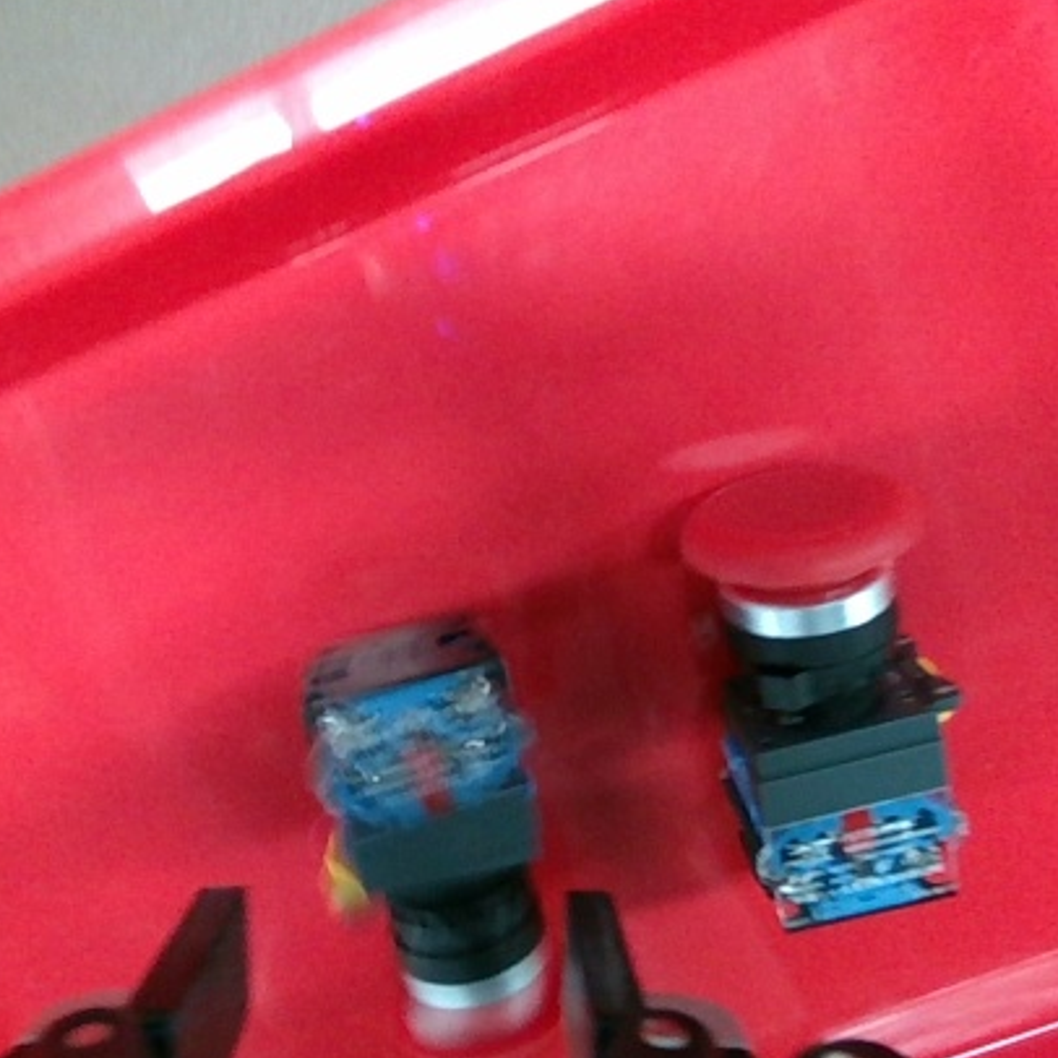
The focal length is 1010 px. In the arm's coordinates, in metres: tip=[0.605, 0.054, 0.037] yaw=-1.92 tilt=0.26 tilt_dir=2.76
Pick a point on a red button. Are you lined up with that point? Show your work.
Red button: at (803, 525)
Going straight down, the gripper lands at: (408, 881)
Offset right in the image ≈ 0.068 m
Offset up in the image ≈ 0.061 m
Image right, in the arm's axes = (cos(yaw), sin(yaw)) = (cos(-1.92), sin(-1.92)) = (-0.342, -0.940)
Image up, in the arm's axes = (-sin(yaw), cos(yaw)) = (0.940, -0.342)
Move = offset right × image right + offset up × image up = 0.068 × (-0.342, -0.940) + 0.061 × (0.940, -0.342) = (0.034, -0.085) m
New position = tip + move = (0.605, 0.054) + (0.034, -0.085) = (0.639, -0.031) m
Distance to move = √(0.034² + (-0.085)²) = 0.092 m
Lined up (within 0.02 m)? 0.092 ≥ 0.02, so no
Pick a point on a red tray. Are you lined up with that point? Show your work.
Red tray: at (402, 329)
Going straight down, the gripper lands at: (408, 881)
Offset right in the image ≈ 0.001 m
Offset up in the image ≈ 0.093 m
Image right, in the arm's axes = (cos(yaw), sin(yaw)) = (cos(-1.92), sin(-1.92)) = (-0.342, -0.940)
Image up, in the arm's axes = (-sin(yaw), cos(yaw)) = (0.940, -0.342)
Move = offset right × image right + offset up × image up = 0.001 × (-0.342, -0.940) + 0.093 × (0.940, -0.342) = (0.087, -0.033) m
New position = tip + move = (0.605, 0.054) + (0.087, -0.033) = (0.692, 0.021) m
Distance to move = √(0.087² + (-0.033)²) = 0.093 m
Lined up (within 0.02 m)? 0.093 ≥ 0.02, so no
